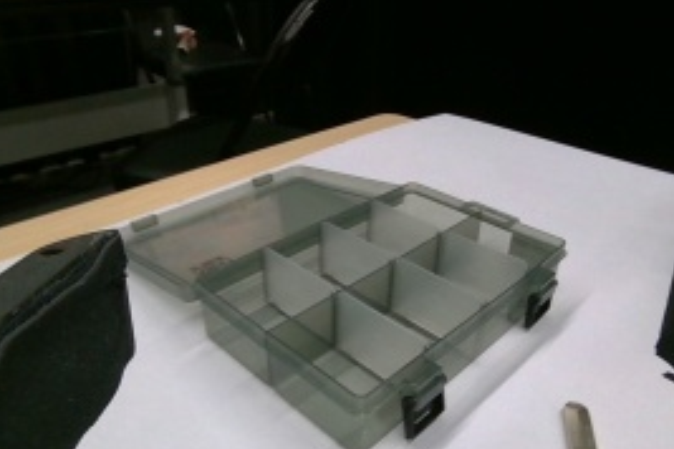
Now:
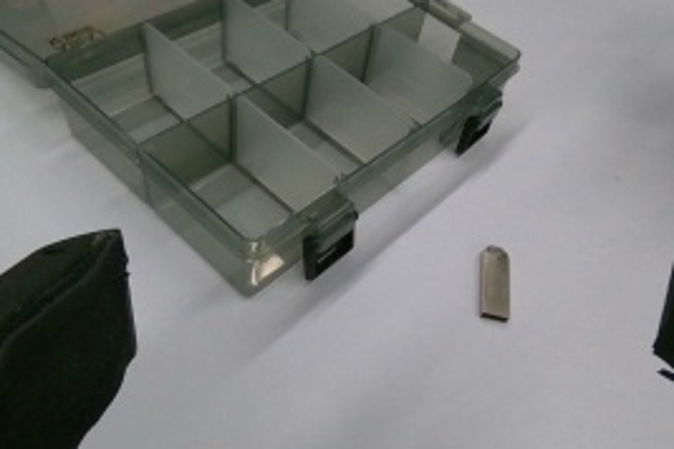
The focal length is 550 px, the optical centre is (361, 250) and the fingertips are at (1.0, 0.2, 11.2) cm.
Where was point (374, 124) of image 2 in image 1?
[450, 307]
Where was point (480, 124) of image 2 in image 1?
[541, 300]
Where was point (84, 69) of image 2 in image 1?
[220, 284]
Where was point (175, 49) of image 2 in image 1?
[289, 263]
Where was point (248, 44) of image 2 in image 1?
[342, 256]
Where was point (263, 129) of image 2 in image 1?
[361, 315]
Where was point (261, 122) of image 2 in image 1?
[359, 310]
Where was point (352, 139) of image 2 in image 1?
[432, 322]
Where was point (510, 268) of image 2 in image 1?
[592, 420]
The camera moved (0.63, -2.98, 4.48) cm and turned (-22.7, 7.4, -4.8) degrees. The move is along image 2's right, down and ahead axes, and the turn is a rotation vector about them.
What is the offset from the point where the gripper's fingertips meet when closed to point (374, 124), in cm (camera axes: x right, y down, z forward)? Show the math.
Same point in image 1: (450, 307)
Lens distortion: small
Without the rotation = (450, 307) rotated by (22.7, -7.4, 4.8) degrees = (383, 89)
Parallax in y = 89 - 124 = -35 px
Pixels from centre = 89 - 250 = -161 px
Depth = (focal length * move down - pixels from centre * move ahead) / parallax = (550 * (-2.98) - (-161) * 4.48) / (-35) = (-1639 - (-721.28)) / (-35) = -917.72 / (-35) = 26.2 cm
Right of the camera = (x - centre x) * depth / focal length = (374 - 361) * 26.2 / 550 = 0.6 cm
Down from the camera = (y - centre y) * depth / focal length = (124 - 250) * 26.2 / 550 = -6.0 cm
From the fingertips = (right, down, depth) - fingertips = (0.6, -6.0, 26.2) - (1.0, 0.2, 11.2) = (-0.4, -6.2, 15.0) cm
Between the fingers? no
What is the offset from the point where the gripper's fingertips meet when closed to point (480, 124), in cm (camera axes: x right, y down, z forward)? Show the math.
Same point in image 1: (541, 300)
Lens distortion: small
Without the rotation = (541, 300) rotated by (22.7, -7.4, 4.8) degrees = (474, 91)
Parallax in y = 91 - 124 = -33 px
Pixels from centre = 91 - 250 = -159 px
Depth = (focal length * move down - pixels from centre * move ahead) / parallax = (550 * (-2.98) - (-159) * 4.48) / (-33) = (-1639 - (-712.32)) / (-33) = -926.68 / (-33) = 28.1 cm
Right of the camera = (x - centre x) * depth / focal length = (480 - 361) * 28.1 / 550 = 6.1 cm
Down from the camera = (y - centre y) * depth / focal length = (124 - 250) * 28.1 / 550 = -6.4 cm
From the fingertips = (right, down, depth) - fingertips = (6.1, -6.4, 28.1) - (1.0, 0.2, 11.2) = (5.1, -6.6, 16.9) cm
Between the fingers? no
